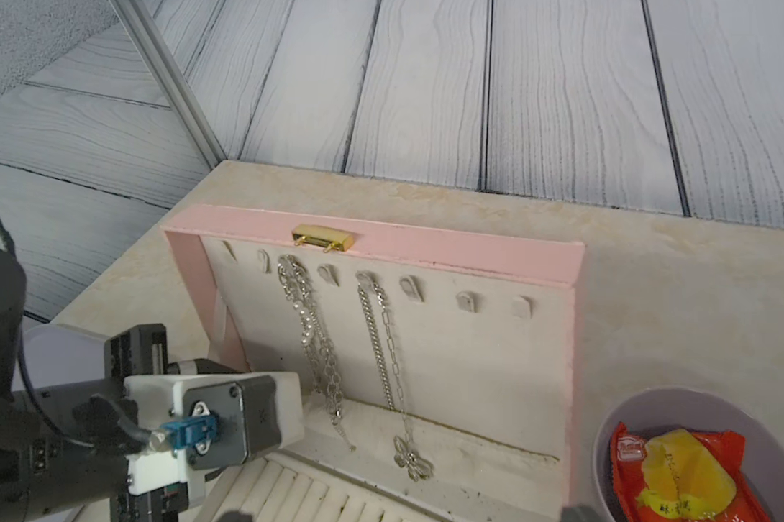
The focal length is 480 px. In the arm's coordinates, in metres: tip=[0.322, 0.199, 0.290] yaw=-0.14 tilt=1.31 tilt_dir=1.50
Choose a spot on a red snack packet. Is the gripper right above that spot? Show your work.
Red snack packet: at (692, 492)
Where the gripper would land: below the image
Error right in the image ~ 0.121 m
Error up in the image ~ 0.089 m
Image right, in the arm's axes = (cos(yaw), sin(yaw)) = (cos(-0.14), sin(-0.14)) = (0.990, -0.140)
Image up, in the arm's axes = (-sin(yaw), cos(yaw)) = (0.140, 0.990)
Move = error right * image right + error up * image up = 0.121 * (0.990, -0.140) + 0.089 * (0.140, 0.990) = (0.132, 0.071) m
Goal = tip + move = (0.322, 0.199) + (0.132, 0.071) = (0.454, 0.270) m
Length of the move = sqrt(0.132**2 + 0.071**2) = 0.150 m
Lined up (within 0.02 m)? 0.150 >= 0.02, so no
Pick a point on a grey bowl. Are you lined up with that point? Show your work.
Grey bowl: at (685, 402)
Where the gripper would land: below the image
Error right in the image ~ 0.135 m
Error up in the image ~ 0.137 m
Image right, in the arm's axes = (cos(yaw), sin(yaw)) = (cos(-0.14), sin(-0.14)) = (0.990, -0.140)
Image up, in the arm's axes = (-sin(yaw), cos(yaw)) = (0.140, 0.990)
Move = error right * image right + error up * image up = 0.135 * (0.990, -0.140) + 0.137 * (0.140, 0.990) = (0.153, 0.117) m
Goal = tip + move = (0.322, 0.199) + (0.153, 0.117) = (0.475, 0.316) m
Length of the move = sqrt(0.153**2 + 0.117**2) = 0.193 m
Lined up (within 0.02 m)? 0.193 >= 0.02, so no
